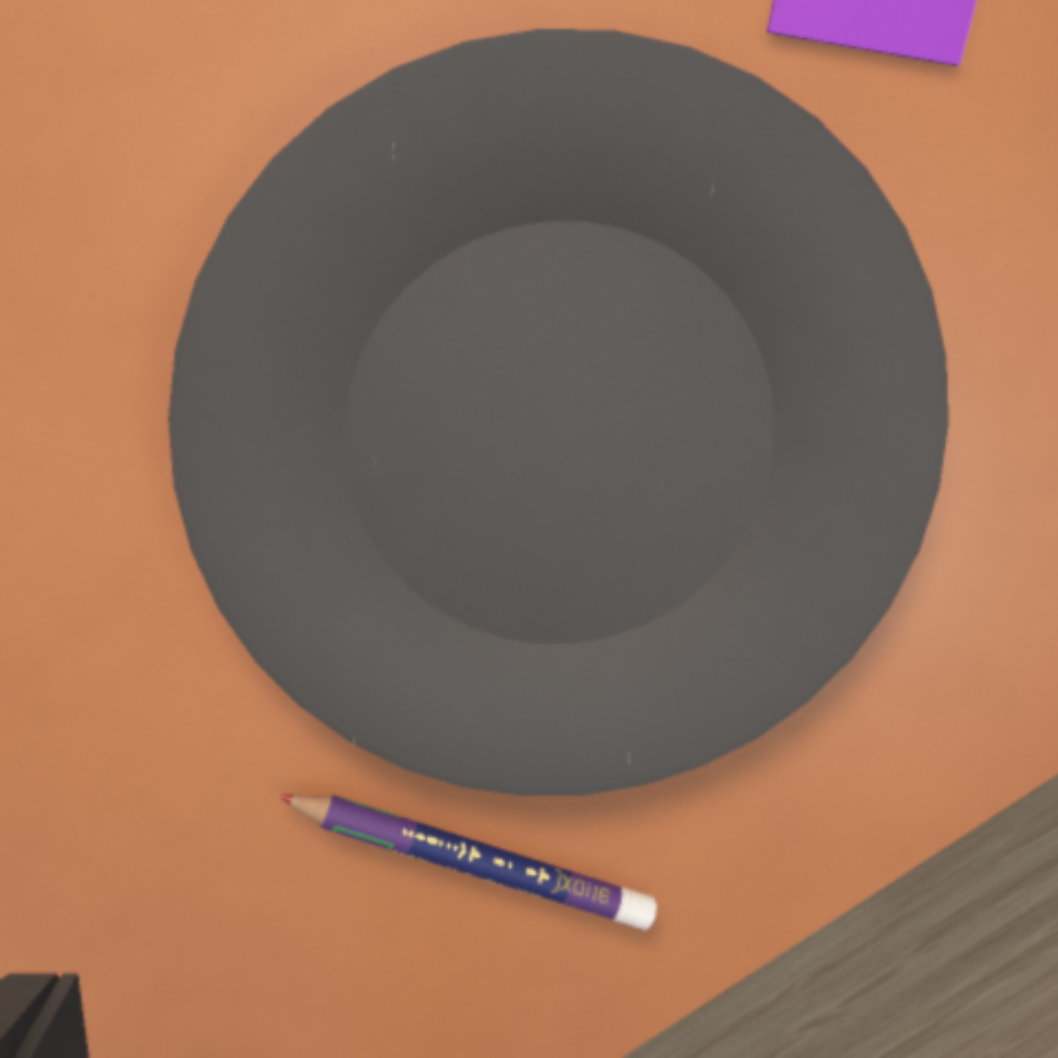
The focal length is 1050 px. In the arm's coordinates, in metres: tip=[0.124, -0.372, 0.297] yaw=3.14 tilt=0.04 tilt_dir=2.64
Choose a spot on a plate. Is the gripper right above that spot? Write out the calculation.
Plate: at (558, 413)
Spot straight below the gripper: (500, 415)
Error right in the picture ≈ 0.018 m
Error up in the picture ≈ 0.001 m
Picture right, in the arm's axes = (cos(yaw), sin(yaw)) = (cos(3.14), sin(3.14)) = (-1.000, 0.002)
Picture up, in the arm's axes = (-sin(yaw), cos(yaw)) = (-0.002, -1.000)
Move = error right * picture right + error up * picture up = 0.018 * (-1.000, 0.002) + 0.001 * (-0.002, -1.000) = (-0.018, -0.001) m
Goal = tip + move = (0.124, -0.372) + (-0.018, -0.001) = (0.106, -0.373) m
Distance to move = sqrt((-0.018)^2 + (-0.001)^2) = 0.018 m
Lined up (within 0.02 m)? 0.018 < 0.02, so yes
